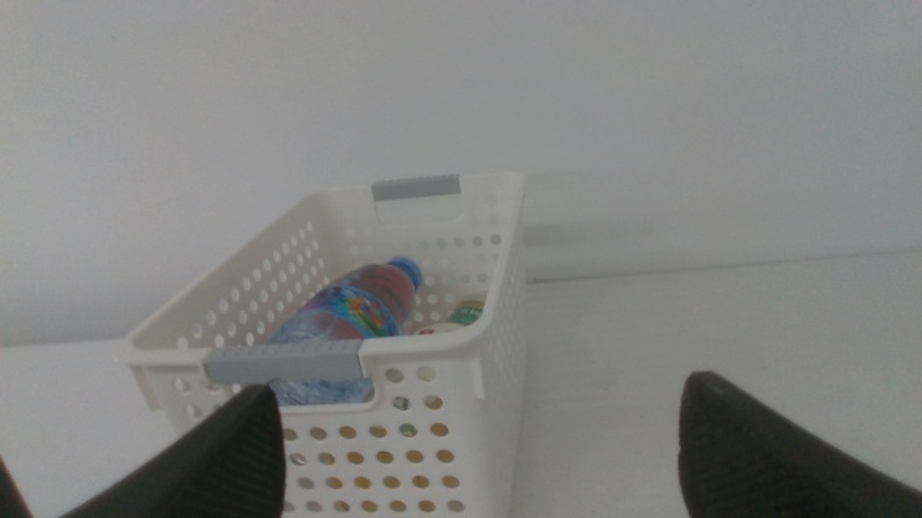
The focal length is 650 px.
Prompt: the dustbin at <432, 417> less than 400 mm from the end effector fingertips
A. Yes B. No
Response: A

